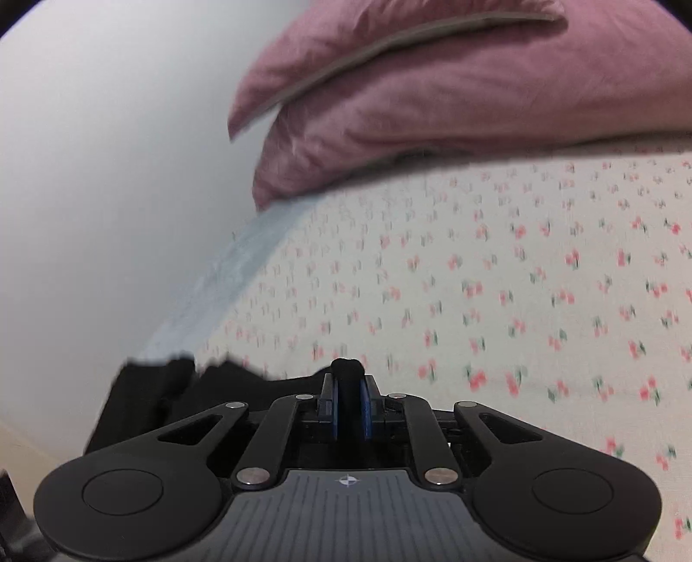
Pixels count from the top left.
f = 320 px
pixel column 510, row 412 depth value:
17.4 centimetres
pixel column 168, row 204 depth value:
105.5 centimetres
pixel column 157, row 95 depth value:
93.1 centimetres
